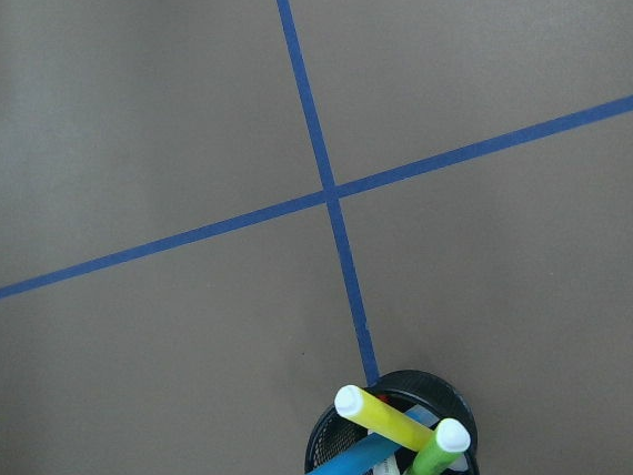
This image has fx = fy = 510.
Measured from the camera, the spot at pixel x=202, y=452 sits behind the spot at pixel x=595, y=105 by 64 mm.
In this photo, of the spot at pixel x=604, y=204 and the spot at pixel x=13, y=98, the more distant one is the spot at pixel x=13, y=98.
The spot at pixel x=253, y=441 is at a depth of 392 mm.
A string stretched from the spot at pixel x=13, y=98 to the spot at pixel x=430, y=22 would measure 416 mm.
